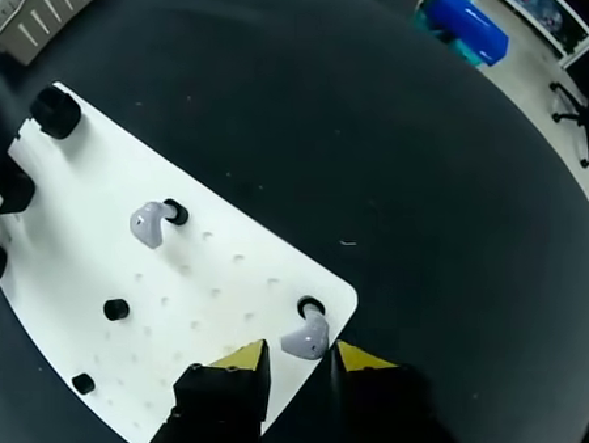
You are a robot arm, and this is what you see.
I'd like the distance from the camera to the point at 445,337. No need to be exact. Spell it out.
Thirteen centimetres.
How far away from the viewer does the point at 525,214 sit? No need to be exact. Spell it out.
Fifteen centimetres.
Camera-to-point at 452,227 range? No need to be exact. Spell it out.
Fifteen centimetres.
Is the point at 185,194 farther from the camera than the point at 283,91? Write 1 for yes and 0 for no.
0
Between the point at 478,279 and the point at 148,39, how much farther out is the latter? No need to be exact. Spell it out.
Three centimetres.
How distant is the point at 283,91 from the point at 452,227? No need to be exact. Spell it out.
Thirteen centimetres.
